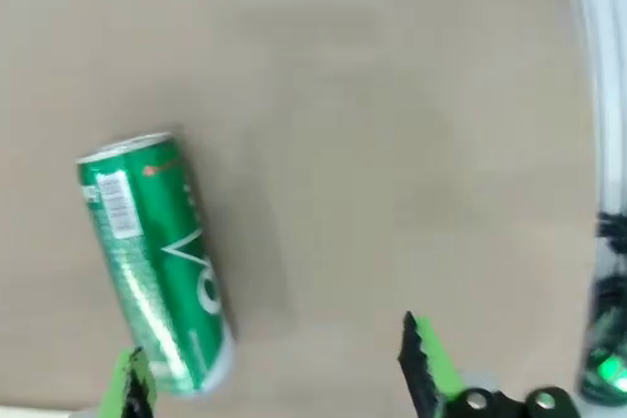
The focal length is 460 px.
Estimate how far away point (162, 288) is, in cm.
20.9
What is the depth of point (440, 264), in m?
0.250
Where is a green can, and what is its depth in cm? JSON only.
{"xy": [135, 187], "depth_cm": 19.5}
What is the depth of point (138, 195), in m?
0.196
